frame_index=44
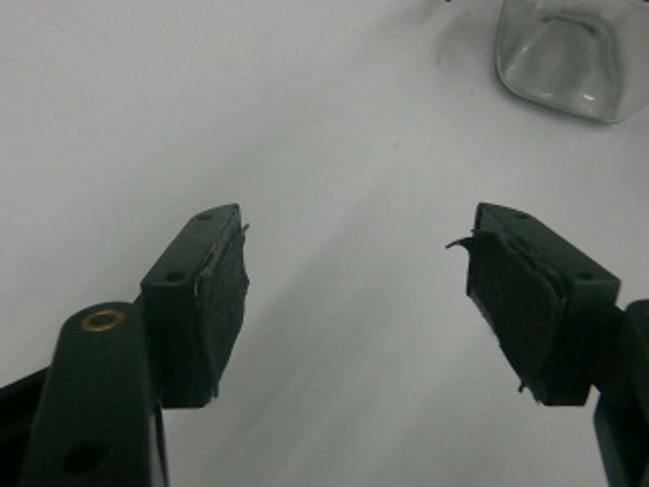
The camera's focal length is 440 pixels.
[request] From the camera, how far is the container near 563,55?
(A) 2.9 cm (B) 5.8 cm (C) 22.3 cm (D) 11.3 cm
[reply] C
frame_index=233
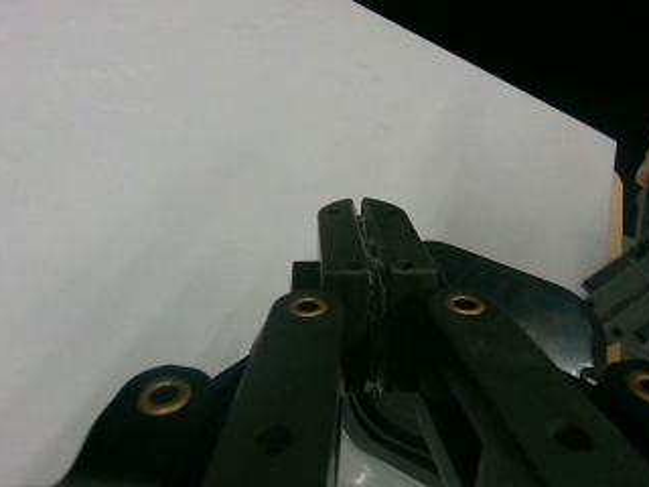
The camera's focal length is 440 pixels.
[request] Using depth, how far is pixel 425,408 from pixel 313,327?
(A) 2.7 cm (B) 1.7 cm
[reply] A
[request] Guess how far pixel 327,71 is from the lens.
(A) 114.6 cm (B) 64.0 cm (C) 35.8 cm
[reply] C
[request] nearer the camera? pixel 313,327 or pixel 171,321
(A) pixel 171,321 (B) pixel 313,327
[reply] B
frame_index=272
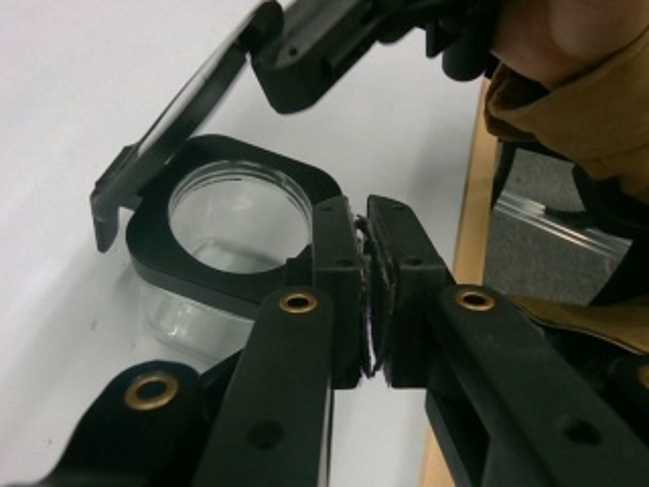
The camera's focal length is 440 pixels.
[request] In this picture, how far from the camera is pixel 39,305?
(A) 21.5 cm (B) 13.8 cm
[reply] A
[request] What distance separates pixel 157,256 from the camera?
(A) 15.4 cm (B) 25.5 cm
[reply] A
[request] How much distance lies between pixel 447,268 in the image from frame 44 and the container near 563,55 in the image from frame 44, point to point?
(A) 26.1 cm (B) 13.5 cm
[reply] B
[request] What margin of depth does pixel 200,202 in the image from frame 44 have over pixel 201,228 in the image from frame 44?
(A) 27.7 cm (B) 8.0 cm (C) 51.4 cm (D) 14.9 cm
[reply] B
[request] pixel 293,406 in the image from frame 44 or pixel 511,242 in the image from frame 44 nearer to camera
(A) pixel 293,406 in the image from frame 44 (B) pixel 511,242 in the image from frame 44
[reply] B
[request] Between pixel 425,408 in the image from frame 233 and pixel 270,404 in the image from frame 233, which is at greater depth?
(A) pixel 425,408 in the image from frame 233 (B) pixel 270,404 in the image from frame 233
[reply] A
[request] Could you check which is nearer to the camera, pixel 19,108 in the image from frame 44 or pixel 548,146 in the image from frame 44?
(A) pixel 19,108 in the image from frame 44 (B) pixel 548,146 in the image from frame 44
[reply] A
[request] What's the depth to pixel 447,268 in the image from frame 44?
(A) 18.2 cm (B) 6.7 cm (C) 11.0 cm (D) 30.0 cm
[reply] A
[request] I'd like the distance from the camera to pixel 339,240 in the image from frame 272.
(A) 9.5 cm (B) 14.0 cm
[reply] A
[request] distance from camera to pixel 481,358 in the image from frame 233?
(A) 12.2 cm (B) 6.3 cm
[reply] B
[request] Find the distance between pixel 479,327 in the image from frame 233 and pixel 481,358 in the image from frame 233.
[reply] 0.8 cm.
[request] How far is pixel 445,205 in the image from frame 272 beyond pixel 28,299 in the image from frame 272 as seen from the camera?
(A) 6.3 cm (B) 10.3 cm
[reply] B
